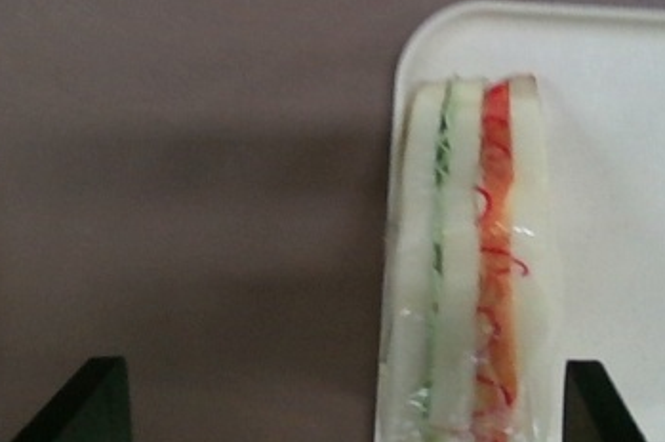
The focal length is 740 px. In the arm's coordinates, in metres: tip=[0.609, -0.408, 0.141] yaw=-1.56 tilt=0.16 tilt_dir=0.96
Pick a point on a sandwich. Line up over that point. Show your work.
Sandwich: at (473, 290)
Spot straight below the gripper: (396, 281)
Gap right in the image ~ 0.024 m
Gap up in the image ~ -0.002 m
Image right, in the arm's axes = (cos(yaw), sin(yaw)) = (cos(-1.56), sin(-1.56)) = (0.011, -1.000)
Image up, in the arm's axes = (-sin(yaw), cos(yaw)) = (1.000, 0.011)
Move = gap right * image right + gap up * image up = 0.024 * (0.011, -1.000) + (-0.002) * (1.000, 0.011) = (-0.002, -0.024) m
Goal = tip + move = (0.609, -0.408) + (-0.002, -0.024) = (0.607, -0.432) m
Distance to move = sqrt((-0.002)**2 + (-0.024)**2) = 0.024 m
Lined up before moving (within 0.02 m)? 0.024 >= 0.02, so no
